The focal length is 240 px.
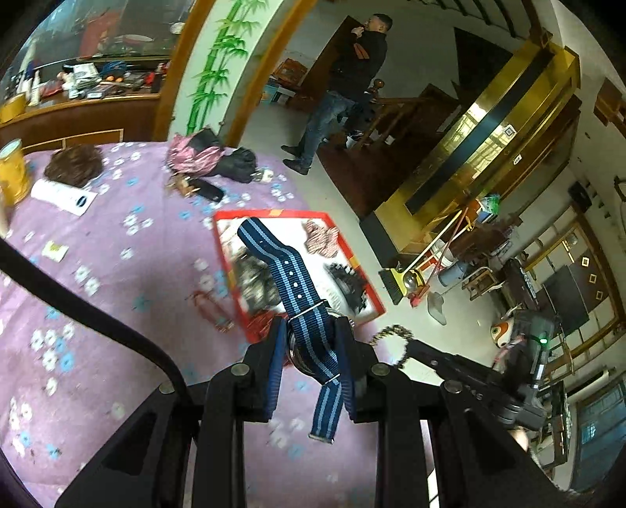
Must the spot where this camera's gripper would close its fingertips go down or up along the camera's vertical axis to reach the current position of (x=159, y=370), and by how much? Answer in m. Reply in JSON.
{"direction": "down", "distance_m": 0.103}

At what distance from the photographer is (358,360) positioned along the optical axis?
8.6 centimetres

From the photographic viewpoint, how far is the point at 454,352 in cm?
182.4

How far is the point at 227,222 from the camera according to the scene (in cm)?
39.7

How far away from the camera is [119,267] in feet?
0.92

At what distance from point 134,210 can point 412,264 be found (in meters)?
1.85

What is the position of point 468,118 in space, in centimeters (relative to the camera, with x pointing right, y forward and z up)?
(115.3, 125.1, 105.6)

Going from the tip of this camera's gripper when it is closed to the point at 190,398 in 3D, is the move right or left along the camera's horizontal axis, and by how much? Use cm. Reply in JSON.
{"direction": "left", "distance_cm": 4.0}

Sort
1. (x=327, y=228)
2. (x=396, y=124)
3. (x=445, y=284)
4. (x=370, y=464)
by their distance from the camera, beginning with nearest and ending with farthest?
(x=370, y=464) < (x=327, y=228) < (x=445, y=284) < (x=396, y=124)

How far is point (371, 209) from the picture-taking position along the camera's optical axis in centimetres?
222.4

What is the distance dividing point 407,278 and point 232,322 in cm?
176.9

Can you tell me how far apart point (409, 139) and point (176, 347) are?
137.82 inches

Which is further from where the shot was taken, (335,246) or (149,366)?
(335,246)

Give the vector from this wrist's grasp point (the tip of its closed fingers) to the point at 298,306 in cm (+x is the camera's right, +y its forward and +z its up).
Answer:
(-0.7, -0.7, 1.1)

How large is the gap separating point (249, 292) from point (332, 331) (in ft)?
0.75

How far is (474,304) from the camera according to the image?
2653 mm

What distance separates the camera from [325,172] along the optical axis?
2.56 meters

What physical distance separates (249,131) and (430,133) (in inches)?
99.73

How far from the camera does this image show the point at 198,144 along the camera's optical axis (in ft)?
1.37

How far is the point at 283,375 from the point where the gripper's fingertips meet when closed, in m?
0.24

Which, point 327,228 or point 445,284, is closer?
point 327,228

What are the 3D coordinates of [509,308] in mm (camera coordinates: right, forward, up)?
(3680, 3299, -868)

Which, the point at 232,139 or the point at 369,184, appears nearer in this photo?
the point at 232,139

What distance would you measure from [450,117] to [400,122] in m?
1.21

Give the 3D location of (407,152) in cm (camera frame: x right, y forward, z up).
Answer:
(123.7, 269.8, 141.4)

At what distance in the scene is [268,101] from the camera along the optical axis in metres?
3.22

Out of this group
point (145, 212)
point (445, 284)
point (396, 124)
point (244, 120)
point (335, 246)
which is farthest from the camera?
point (396, 124)
